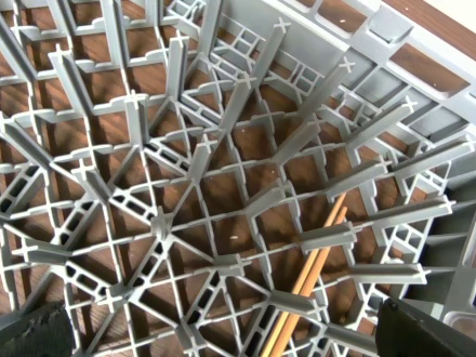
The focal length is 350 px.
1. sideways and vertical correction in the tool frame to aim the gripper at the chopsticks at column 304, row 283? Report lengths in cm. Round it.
Right by 7 centimetres, down by 11 centimetres
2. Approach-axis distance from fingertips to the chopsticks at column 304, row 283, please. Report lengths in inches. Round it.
Approx. 6 inches
